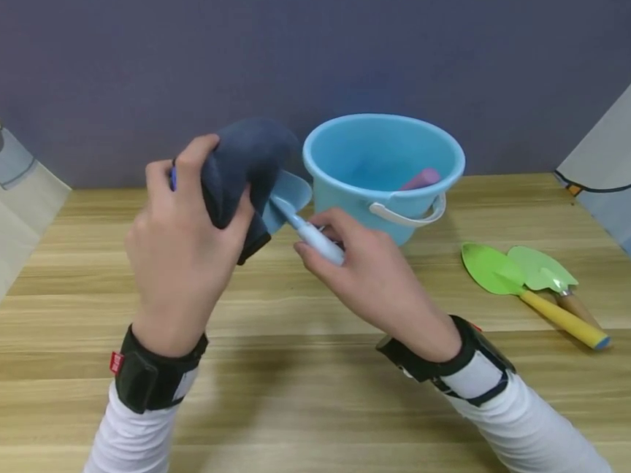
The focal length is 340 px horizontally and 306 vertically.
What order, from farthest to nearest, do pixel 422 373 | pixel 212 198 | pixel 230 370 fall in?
pixel 230 370, pixel 422 373, pixel 212 198

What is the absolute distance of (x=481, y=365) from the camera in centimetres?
27.9

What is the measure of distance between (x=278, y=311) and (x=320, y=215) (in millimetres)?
249

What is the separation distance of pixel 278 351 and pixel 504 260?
1.264ft

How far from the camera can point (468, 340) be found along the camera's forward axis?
28.2 centimetres

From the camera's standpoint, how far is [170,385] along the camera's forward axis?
0.245 metres

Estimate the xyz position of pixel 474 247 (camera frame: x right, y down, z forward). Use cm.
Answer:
(25.4, 1.8, 59.0)

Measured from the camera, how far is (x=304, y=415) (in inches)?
16.24

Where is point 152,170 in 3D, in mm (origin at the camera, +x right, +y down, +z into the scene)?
(-120, -54, 237)

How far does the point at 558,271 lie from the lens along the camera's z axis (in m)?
0.564

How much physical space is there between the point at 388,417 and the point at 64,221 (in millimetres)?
649

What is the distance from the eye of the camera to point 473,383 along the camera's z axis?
28.1 centimetres

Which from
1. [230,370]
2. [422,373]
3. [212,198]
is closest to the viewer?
[212,198]

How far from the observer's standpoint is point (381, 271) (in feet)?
0.911

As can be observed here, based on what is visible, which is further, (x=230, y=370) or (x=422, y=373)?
(x=230, y=370)

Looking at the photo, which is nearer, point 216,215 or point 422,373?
point 216,215

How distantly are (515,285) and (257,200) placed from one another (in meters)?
0.447

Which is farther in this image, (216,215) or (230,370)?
(230,370)

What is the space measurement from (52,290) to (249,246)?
16.49 inches

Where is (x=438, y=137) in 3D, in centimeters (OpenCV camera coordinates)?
(16.5, -15.0, 48.5)

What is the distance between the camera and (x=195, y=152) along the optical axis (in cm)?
22.3

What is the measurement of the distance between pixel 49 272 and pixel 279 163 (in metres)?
0.490

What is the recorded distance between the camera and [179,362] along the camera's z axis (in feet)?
0.798
